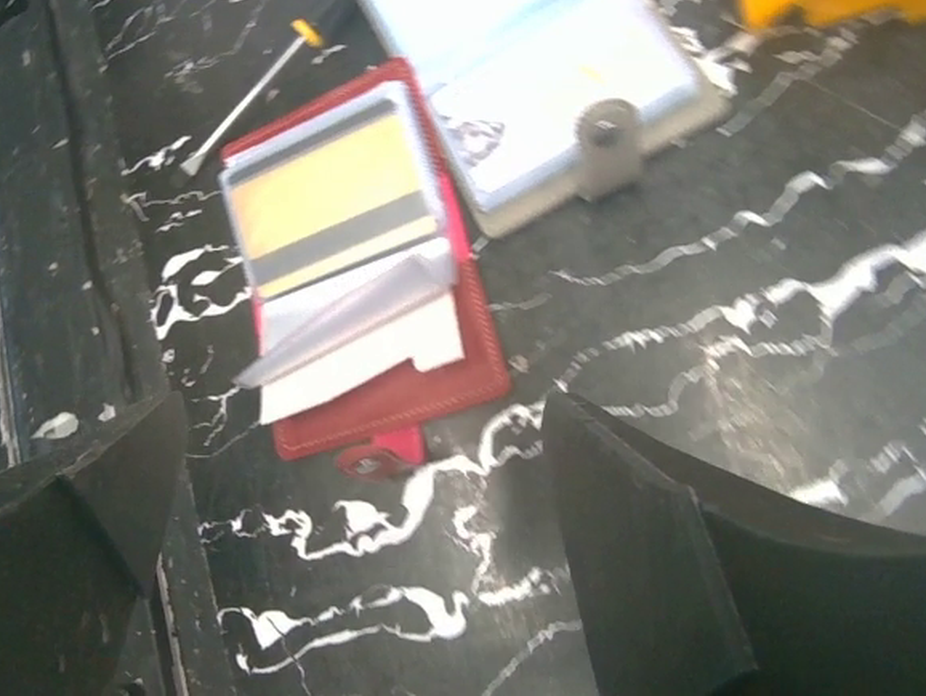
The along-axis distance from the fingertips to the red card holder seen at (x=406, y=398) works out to 0.074 metres.
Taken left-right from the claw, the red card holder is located 0.023 metres right.
